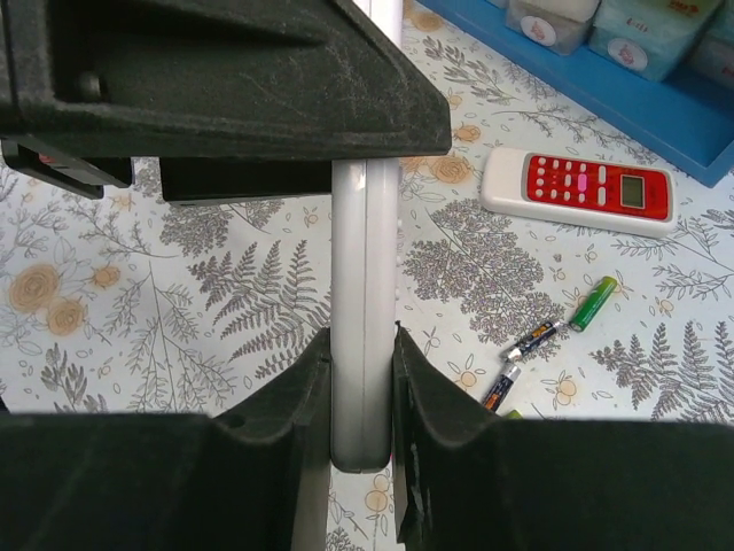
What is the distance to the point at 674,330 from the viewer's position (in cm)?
28.8

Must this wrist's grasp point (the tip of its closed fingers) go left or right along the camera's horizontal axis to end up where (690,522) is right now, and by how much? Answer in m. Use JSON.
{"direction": "right", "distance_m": 0.023}

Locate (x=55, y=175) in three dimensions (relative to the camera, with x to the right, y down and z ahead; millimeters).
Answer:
(-71, -24, 102)

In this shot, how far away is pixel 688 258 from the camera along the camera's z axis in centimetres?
30.7

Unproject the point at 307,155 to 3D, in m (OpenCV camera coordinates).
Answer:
(-0.013, -0.027, 0.096)

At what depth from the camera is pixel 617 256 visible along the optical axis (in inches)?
12.29

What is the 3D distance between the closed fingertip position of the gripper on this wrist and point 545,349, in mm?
183

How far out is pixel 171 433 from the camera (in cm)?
3.4

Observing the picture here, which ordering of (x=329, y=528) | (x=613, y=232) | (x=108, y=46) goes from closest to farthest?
(x=108, y=46) < (x=329, y=528) < (x=613, y=232)

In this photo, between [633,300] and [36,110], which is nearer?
[36,110]

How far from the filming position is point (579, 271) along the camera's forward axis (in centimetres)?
30.9

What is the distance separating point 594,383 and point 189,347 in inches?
10.44

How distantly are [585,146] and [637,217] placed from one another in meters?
0.080

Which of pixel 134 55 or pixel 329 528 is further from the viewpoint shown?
pixel 329 528

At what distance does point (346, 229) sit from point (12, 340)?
0.331 m

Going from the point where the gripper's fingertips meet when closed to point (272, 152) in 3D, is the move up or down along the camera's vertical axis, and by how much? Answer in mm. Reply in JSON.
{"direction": "up", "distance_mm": 45}

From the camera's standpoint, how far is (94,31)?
8.1cm

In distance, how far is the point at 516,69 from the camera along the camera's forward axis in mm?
394

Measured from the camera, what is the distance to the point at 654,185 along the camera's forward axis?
1.033 feet

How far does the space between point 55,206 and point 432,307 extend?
319 millimetres

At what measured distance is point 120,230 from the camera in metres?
0.354

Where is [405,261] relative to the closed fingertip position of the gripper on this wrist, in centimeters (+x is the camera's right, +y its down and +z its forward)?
(2.9, -3.3, 17.4)

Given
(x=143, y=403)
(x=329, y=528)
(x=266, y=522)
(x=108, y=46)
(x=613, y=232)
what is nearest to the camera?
(x=266, y=522)

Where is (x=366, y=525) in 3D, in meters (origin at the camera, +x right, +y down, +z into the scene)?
(-0.001, 0.139, 0.255)

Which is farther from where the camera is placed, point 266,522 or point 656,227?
point 656,227

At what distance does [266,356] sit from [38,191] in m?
0.258

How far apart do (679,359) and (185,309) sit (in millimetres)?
330
